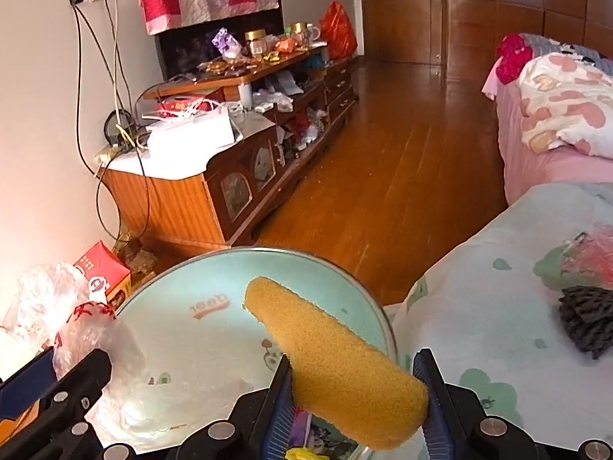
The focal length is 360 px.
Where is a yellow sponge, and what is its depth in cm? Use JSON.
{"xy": [342, 380], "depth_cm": 10.6}
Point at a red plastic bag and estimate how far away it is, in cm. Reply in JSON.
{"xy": [335, 26], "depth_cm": 160.4}
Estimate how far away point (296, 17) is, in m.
2.114
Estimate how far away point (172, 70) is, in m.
1.069
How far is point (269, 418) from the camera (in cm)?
8.3
